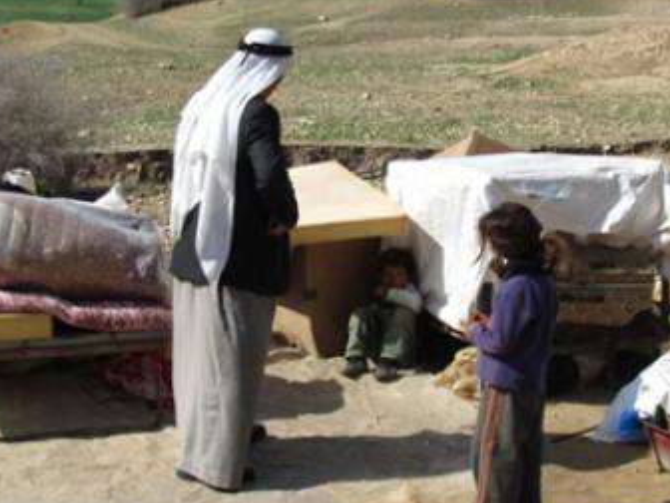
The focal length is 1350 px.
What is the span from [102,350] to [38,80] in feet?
34.3

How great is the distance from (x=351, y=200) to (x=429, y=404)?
1.40 metres

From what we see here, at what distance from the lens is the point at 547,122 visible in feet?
62.3

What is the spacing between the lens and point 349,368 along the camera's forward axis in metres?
7.27

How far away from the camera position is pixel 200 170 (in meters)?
5.63

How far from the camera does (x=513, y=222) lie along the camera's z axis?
16.9 feet

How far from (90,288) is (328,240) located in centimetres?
135

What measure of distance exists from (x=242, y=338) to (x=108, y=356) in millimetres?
1480

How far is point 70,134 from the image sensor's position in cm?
1599

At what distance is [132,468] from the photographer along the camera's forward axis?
5.92 m

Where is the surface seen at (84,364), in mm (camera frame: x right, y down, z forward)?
(-1290, 579, 7056)

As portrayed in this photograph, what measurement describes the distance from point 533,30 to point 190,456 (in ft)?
117

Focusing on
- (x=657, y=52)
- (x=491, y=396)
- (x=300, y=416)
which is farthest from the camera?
(x=657, y=52)

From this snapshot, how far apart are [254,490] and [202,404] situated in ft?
1.38

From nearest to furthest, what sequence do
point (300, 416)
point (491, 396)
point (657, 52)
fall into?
point (491, 396), point (300, 416), point (657, 52)

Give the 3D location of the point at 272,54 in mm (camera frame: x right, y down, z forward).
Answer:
(-264, -826, 5673)

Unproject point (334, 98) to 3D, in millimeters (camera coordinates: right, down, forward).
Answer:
(-17, -2546, 22510)

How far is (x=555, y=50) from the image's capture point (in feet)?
94.3

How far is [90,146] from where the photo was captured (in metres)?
16.3

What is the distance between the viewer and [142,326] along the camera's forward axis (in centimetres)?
649

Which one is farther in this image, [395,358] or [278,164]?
[395,358]

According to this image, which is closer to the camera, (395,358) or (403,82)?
(395,358)

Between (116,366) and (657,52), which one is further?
(657,52)
